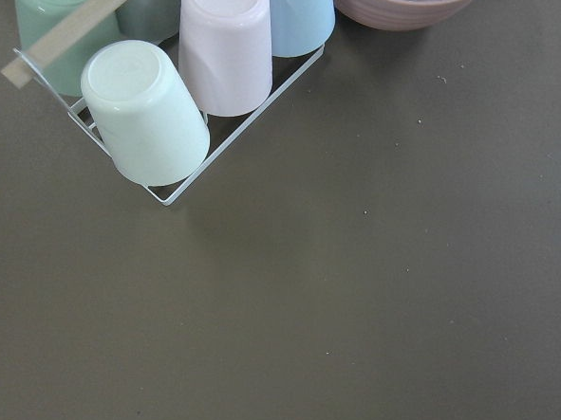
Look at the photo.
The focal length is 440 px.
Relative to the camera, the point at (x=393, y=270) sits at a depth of 16 inches.
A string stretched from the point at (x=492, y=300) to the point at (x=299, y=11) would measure 12 inches.
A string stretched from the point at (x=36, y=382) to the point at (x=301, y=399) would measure 9 inches.
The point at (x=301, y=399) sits 15 inches from the camera.
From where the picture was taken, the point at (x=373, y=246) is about 16 inches away.
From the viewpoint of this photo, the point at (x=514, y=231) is 17 inches away.
